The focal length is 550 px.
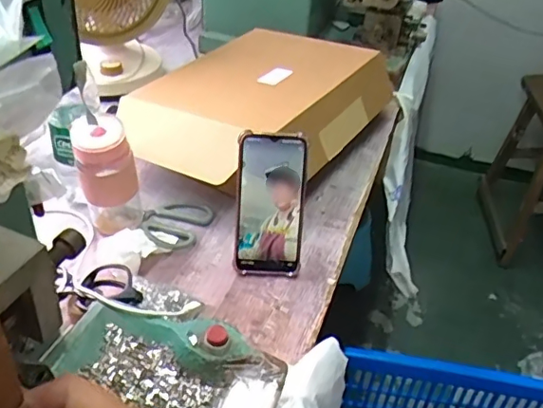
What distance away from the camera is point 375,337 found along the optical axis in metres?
1.612

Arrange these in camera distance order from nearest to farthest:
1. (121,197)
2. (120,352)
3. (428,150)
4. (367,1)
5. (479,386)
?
(120,352) → (121,197) → (479,386) → (367,1) → (428,150)

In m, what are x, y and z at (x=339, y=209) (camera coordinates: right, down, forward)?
(0.097, 0.007, 0.780)

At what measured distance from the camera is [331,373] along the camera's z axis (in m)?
0.562

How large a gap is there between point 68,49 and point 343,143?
0.591 metres

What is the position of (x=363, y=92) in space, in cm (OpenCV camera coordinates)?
(16.1, -19.6, 96.2)

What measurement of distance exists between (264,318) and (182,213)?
210 millimetres

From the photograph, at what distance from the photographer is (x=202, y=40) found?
1222mm

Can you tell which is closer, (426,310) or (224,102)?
(224,102)

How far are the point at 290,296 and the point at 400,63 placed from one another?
0.703 meters

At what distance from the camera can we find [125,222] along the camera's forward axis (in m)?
0.716

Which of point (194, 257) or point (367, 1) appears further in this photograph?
point (367, 1)

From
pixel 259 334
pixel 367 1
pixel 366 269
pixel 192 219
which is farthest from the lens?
pixel 366 269

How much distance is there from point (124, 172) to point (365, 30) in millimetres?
715

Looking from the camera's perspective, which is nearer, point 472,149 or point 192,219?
point 192,219

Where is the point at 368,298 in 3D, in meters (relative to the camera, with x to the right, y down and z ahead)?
(0.295, 0.286, 1.657)

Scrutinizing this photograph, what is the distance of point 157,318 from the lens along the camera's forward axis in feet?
1.660

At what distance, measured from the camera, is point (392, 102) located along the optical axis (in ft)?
3.424

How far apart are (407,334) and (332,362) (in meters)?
1.136

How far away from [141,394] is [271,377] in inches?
4.25

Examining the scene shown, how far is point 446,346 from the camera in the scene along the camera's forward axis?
1.629 m

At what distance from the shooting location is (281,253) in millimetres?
654

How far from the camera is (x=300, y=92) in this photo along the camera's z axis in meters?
1.067
